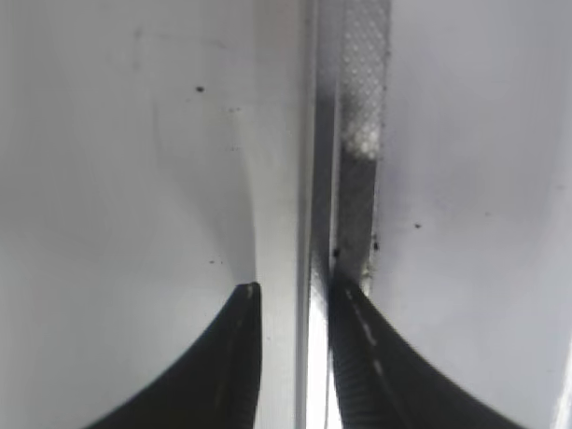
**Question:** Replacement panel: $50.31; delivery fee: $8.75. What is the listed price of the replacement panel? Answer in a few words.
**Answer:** It is $50.31.

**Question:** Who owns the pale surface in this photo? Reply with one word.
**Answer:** Unknown

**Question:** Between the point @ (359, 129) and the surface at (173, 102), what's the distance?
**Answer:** 0.049 m.

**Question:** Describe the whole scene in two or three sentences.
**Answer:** A pale grey, smooth-looking surface fills most of the view, with a vertical strip of lighter and darker bands running down it. Small dark specks are scattered over the surface. Two dark, blurry gripper fingers reach in from the bottom edge.

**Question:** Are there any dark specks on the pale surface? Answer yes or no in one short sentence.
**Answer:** Yes, there are a few dark specks on it.

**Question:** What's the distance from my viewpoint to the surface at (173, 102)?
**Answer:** 0.118 m.

